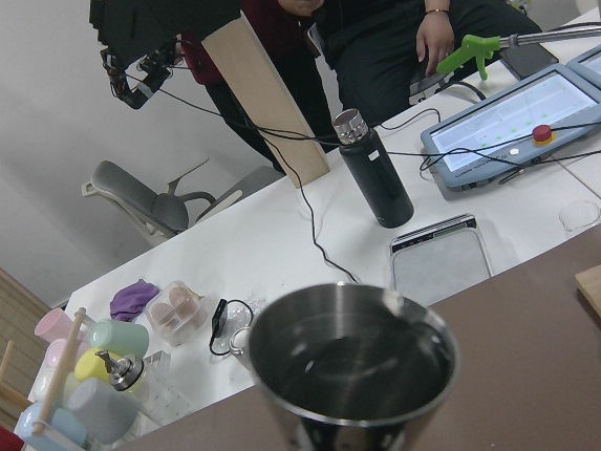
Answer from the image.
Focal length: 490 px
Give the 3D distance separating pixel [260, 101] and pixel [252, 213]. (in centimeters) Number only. 28.3
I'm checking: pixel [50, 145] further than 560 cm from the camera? No.
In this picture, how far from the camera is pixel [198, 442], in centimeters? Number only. 61.2
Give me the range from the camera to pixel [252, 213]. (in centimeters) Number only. 119.4
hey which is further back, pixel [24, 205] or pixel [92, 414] pixel [24, 205]
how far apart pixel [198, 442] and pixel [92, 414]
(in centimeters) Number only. 19.7
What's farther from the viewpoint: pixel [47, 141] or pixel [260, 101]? pixel [47, 141]
